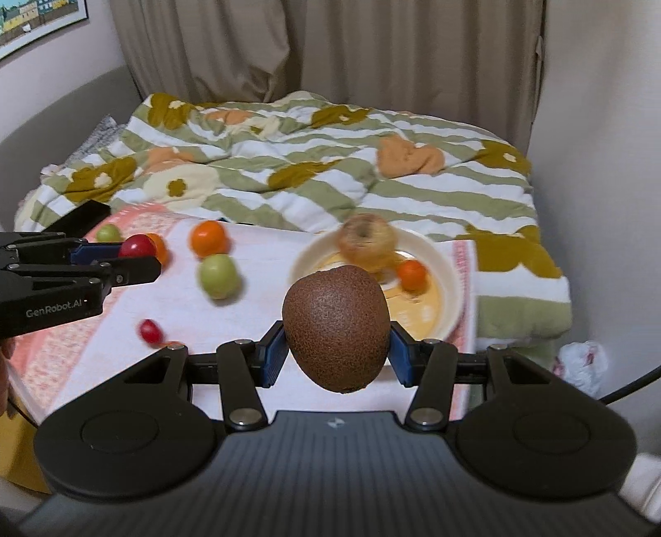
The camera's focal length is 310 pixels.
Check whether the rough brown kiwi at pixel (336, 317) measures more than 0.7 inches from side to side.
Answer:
Yes.
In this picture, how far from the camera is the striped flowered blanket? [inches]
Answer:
37.3
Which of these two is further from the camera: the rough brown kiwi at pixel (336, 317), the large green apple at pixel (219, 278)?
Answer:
large green apple
